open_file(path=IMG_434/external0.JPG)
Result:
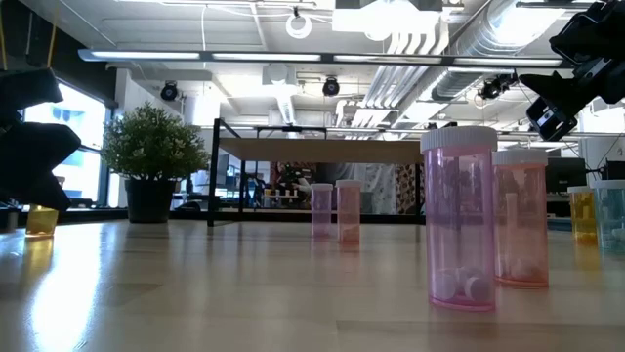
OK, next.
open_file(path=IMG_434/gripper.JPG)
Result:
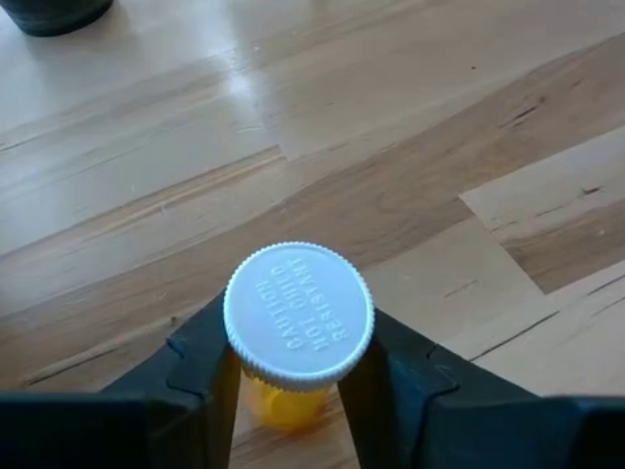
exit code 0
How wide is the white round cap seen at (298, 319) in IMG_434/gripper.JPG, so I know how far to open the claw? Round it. 0.03 metres.
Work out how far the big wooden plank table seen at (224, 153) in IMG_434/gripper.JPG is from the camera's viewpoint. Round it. 0.21 metres.
